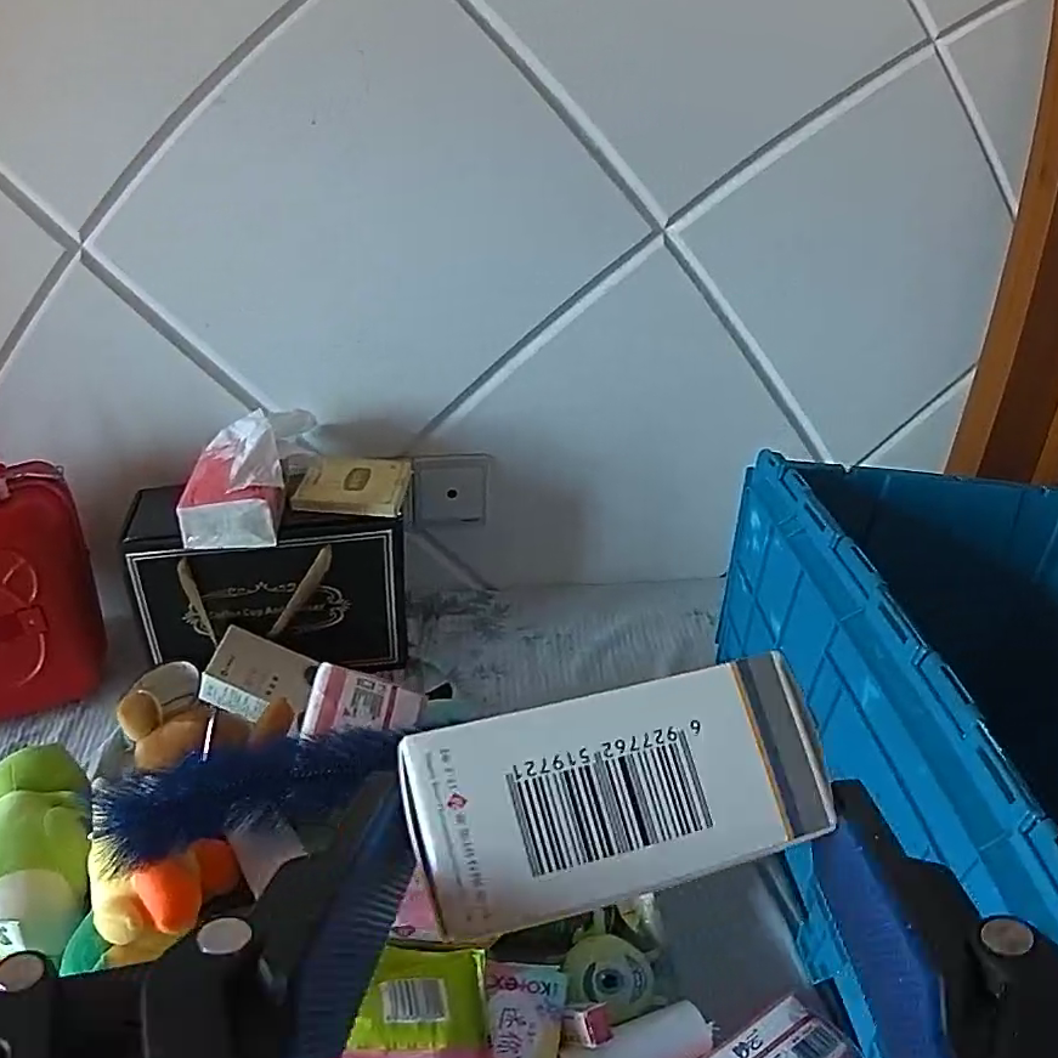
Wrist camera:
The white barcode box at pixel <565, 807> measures 1 inch across.
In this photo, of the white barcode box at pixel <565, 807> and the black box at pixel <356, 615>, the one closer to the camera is the white barcode box.
